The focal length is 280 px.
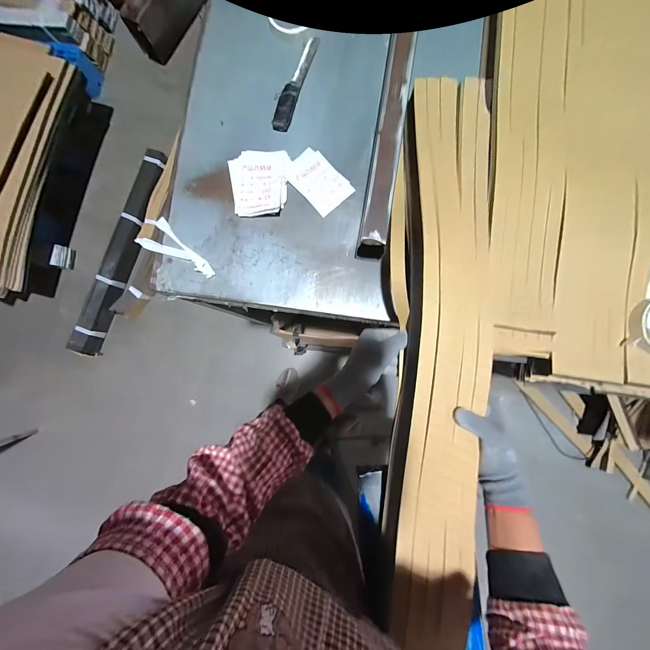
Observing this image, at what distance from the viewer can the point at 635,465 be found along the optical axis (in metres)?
1.12

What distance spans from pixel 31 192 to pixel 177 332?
810mm

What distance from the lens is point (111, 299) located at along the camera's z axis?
4.419 ft

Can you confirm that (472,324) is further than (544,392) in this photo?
No

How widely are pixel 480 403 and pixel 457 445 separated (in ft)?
0.21

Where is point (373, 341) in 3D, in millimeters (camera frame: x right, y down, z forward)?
(68, 24, 390)

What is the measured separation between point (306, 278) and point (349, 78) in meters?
0.40

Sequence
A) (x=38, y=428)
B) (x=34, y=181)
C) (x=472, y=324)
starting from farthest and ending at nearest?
(x=38, y=428)
(x=34, y=181)
(x=472, y=324)

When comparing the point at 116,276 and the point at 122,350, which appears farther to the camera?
the point at 122,350

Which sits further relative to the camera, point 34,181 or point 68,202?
point 68,202

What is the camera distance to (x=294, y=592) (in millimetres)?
231

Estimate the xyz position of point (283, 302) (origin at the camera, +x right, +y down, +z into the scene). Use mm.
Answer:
(-72, -39, 491)

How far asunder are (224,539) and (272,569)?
2.04 inches

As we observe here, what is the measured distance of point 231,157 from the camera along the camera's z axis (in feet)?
1.70

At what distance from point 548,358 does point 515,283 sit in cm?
11.4

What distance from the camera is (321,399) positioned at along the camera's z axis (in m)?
0.37

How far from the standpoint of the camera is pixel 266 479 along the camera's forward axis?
1.020 ft

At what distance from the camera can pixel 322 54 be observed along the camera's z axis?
0.53m

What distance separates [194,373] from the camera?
152.1cm

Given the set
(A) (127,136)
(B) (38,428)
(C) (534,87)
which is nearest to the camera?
(C) (534,87)

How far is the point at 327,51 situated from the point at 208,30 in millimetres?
232

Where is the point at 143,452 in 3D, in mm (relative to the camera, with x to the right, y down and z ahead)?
(-1049, 741, 1620)

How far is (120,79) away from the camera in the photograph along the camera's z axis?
150.6cm
